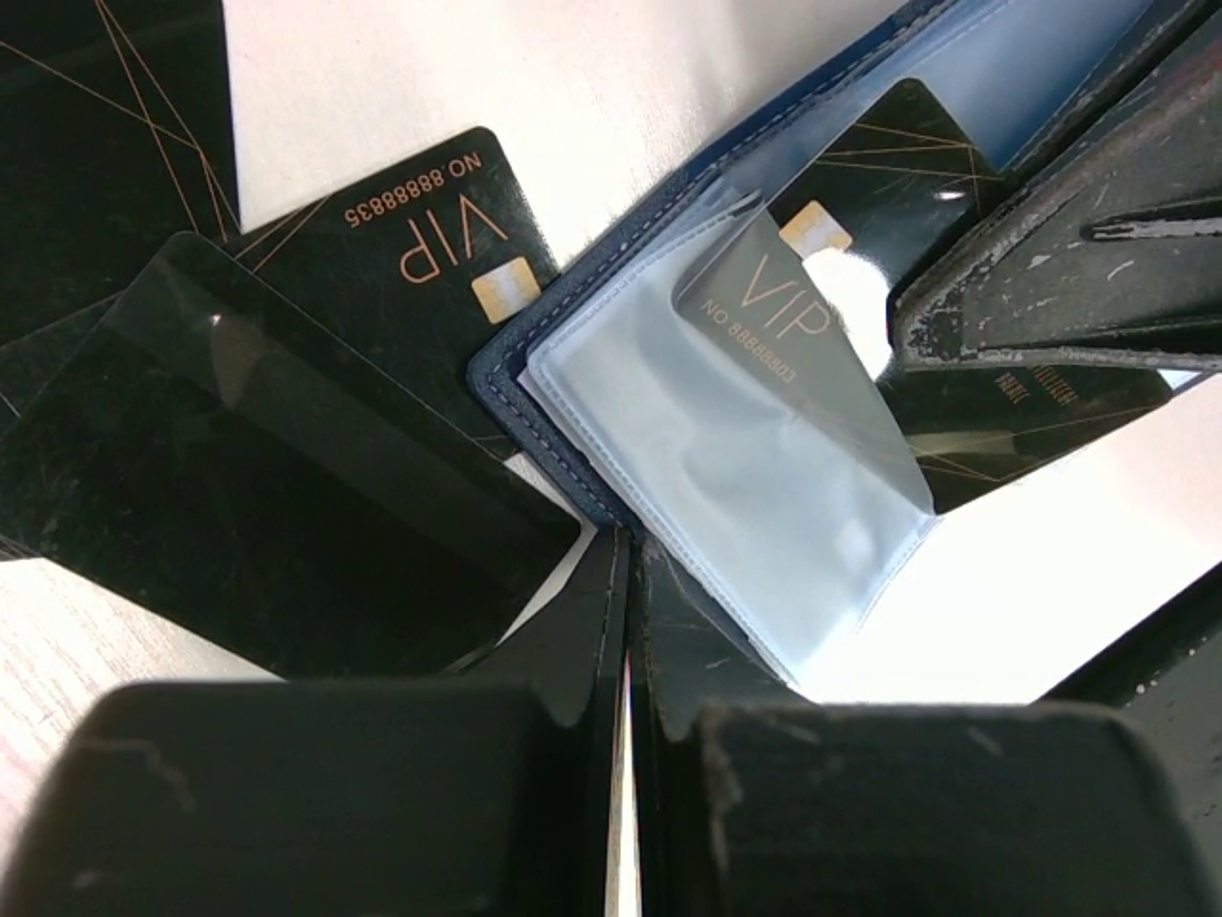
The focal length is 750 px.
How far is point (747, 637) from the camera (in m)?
0.158
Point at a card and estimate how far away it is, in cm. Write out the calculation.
Location: (214, 463)
Endpoints: (185, 628), (378, 371)
Apparent size = √((378 - 185)² + (628 - 371)²) = 321 px
Actual size ≈ 5.3 cm
Depth = focal length · actual size / apparent size = 750 · 5.3 / 321 = 12.4 cm
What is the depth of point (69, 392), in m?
0.111
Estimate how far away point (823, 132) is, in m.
0.142
